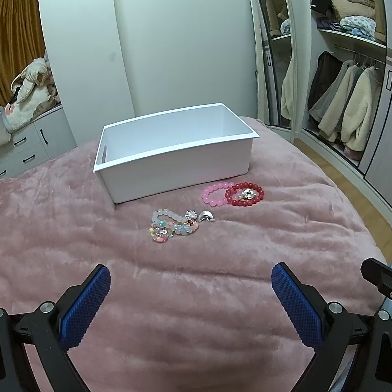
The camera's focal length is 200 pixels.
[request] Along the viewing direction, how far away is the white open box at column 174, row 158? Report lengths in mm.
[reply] 330 millimeters
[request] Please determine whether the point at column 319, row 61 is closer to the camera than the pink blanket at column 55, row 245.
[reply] no
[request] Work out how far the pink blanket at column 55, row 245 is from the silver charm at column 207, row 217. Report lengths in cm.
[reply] 28.9 centimeters
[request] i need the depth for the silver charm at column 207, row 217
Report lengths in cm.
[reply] 33.4 centimeters
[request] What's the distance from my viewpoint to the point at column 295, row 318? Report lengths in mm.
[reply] 72 millimeters
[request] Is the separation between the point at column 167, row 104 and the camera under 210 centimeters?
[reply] yes
